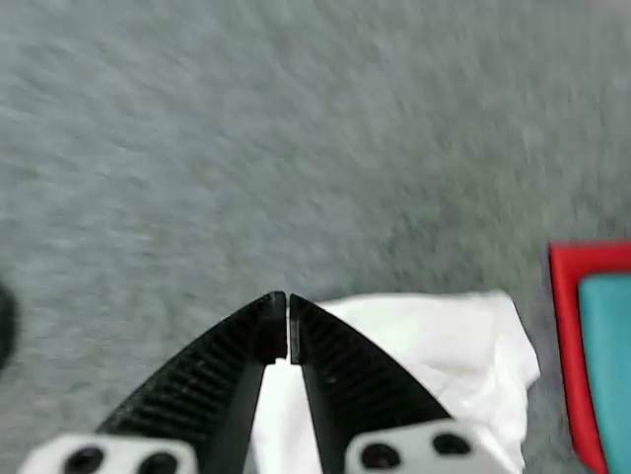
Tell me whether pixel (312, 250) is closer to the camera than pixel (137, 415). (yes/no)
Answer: no
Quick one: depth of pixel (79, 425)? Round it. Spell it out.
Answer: twenty-six centimetres
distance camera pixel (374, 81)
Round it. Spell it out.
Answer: thirty-two centimetres
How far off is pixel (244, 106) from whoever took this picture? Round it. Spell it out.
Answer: thirty centimetres
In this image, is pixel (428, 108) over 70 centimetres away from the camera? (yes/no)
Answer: no
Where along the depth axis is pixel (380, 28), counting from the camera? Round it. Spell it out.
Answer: thirty-two centimetres
